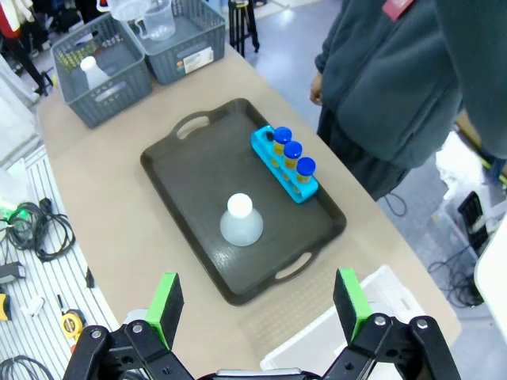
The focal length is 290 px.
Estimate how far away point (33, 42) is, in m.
1.82
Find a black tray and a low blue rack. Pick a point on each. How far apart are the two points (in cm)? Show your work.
Black tray: at (196, 170), depth ~ 61.4 cm
Low blue rack: at (299, 191), depth ~ 55.0 cm
Offset across the image ~ 21.9 cm
Depth offset = 61.4 - 55.0 = 6.4 cm
Distance = sqrt(offset across the image**2 + depth offset**2) = sqrt(21.9**2 + 6.4**2) = 22.8 cm
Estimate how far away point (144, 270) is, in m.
0.54
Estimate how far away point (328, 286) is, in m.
0.54
